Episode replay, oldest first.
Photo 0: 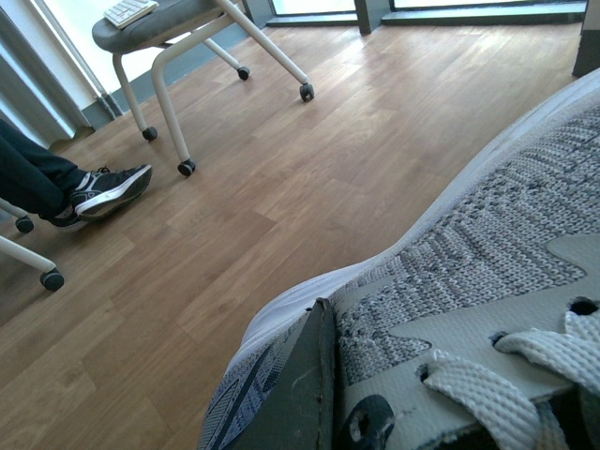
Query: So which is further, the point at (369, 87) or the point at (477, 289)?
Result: The point at (369, 87) is further away.
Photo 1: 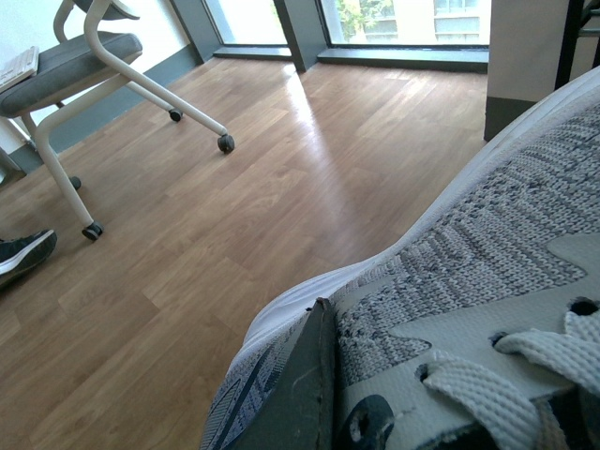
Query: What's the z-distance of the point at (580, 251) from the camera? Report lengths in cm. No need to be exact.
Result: Maybe 7 cm.
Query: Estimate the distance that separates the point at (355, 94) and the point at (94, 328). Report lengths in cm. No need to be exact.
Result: Somewhere around 108 cm.
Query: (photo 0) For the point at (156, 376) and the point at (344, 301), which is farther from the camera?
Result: the point at (156, 376)
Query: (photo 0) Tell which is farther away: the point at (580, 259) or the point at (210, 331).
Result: The point at (210, 331) is the more distant one.
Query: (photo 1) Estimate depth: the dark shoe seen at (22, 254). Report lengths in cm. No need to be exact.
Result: It's roughly 105 cm from the lens.
